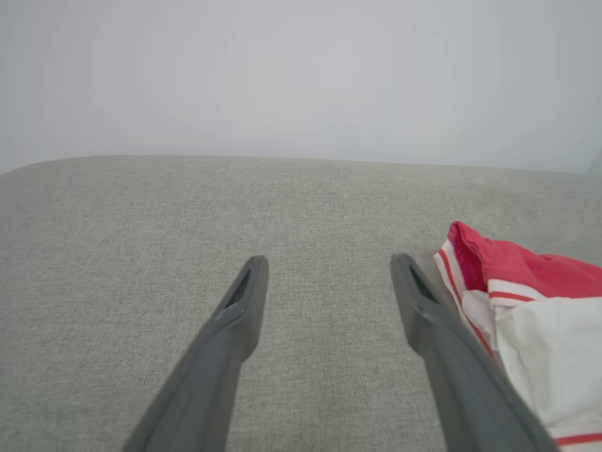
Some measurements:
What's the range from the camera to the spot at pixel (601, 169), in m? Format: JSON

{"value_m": 0.62}

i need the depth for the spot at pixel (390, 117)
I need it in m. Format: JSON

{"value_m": 0.54}

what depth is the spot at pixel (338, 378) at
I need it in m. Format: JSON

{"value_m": 0.17}

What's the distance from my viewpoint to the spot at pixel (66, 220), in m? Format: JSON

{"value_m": 0.28}

